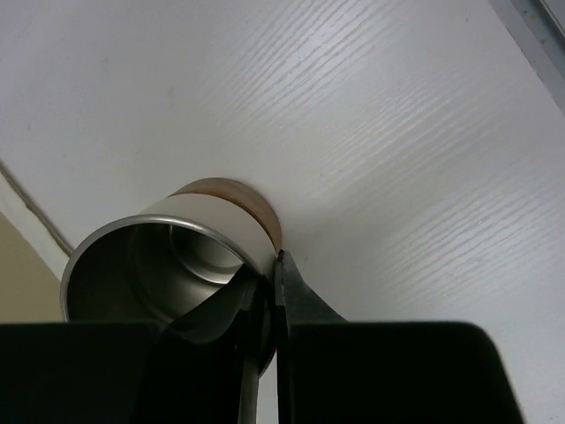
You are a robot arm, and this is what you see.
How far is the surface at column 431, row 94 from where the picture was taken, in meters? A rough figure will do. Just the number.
0.17
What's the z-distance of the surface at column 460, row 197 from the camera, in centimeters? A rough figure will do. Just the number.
18
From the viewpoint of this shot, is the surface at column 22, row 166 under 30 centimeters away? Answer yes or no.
yes
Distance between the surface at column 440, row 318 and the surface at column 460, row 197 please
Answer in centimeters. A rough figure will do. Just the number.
7
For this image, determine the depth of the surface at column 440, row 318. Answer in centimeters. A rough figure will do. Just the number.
19
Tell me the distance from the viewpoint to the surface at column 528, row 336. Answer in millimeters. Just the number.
187
